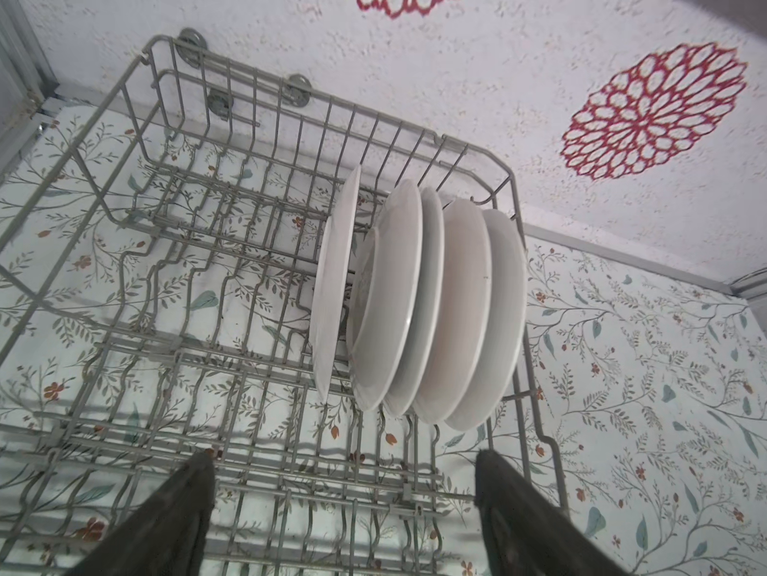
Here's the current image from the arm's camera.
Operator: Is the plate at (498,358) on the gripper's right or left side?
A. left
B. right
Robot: B
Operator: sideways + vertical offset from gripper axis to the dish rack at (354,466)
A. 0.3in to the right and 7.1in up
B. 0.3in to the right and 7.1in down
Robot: B
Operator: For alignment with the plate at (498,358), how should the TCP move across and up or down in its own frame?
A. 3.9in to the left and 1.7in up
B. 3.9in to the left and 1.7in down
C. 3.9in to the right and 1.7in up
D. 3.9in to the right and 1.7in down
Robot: D
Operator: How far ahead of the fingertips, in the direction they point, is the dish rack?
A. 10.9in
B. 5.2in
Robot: B
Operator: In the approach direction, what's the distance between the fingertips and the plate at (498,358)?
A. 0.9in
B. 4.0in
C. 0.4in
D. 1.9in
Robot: B
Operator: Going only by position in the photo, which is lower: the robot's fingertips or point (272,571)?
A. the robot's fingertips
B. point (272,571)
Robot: B
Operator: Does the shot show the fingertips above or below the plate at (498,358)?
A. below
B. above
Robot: A
